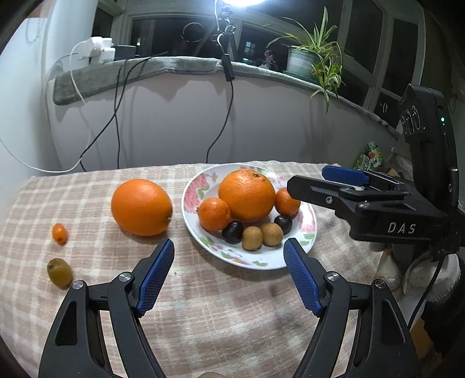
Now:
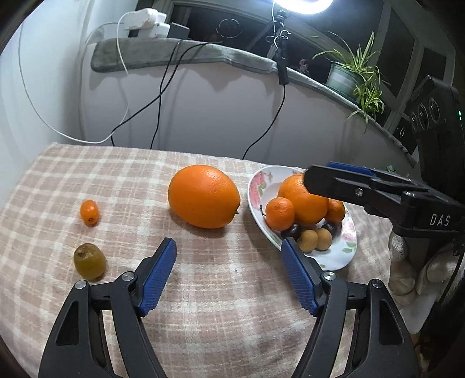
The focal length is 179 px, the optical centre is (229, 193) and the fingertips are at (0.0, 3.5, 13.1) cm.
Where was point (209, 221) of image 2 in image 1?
[144, 230]
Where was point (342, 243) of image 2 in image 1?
[298, 236]
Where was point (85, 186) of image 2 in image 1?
[57, 212]
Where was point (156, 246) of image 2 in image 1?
[109, 255]
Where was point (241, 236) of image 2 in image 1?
[183, 240]
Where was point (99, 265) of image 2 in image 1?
[66, 275]
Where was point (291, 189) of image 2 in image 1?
[226, 187]
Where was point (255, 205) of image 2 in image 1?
[191, 208]
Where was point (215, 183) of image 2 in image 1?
[147, 195]
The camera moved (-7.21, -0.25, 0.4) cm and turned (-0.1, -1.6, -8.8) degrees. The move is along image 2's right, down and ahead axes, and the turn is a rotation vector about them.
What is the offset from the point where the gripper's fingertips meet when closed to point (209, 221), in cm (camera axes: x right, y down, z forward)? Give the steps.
Match in image 1: (144, 230)
Lens distortion: too large to triangulate
Depth by eye ≈ 17.3 cm
Right of the camera = (x − centre x) × depth / focal length = (209 − 229) × 17.3 / 179 = -1.9 cm
Down from the camera = (y − centre y) × depth / focal length = (221 − 193) × 17.3 / 179 = 2.7 cm
Offset = (right, down, depth) − fingertips = (-1.9, 2.7, 17.3) − (0.0, 3.5, 13.1) = (-1.9, -0.8, 4.2) cm
If I closed now, would that point be between the fingertips? no
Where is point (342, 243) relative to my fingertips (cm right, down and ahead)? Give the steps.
Match in image 1: (298, 236)
Lens distortion: too large to triangulate
Depth by eye ≈ 20.6 cm
Right of the camera ≈ 15.6 cm
Down from the camera ≈ 7.0 cm
Offset = (right, down, depth) − fingertips = (15.6, 7.0, 20.6) − (0.0, 3.5, 13.1) = (15.6, 3.5, 7.5) cm
If I closed now, would that point be between the fingertips? no
